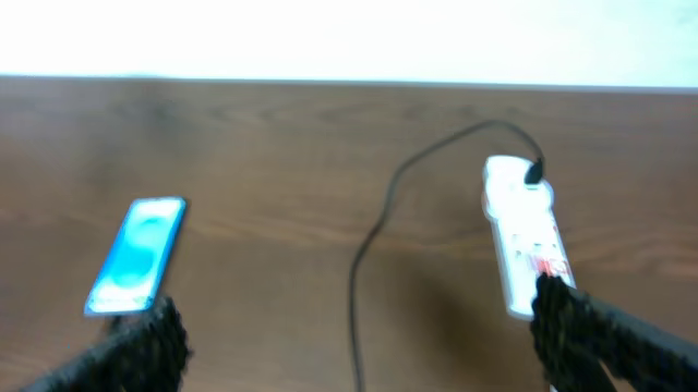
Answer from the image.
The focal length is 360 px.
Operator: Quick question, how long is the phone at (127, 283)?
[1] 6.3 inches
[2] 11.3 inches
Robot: 1
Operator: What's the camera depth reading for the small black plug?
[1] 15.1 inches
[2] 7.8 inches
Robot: 1
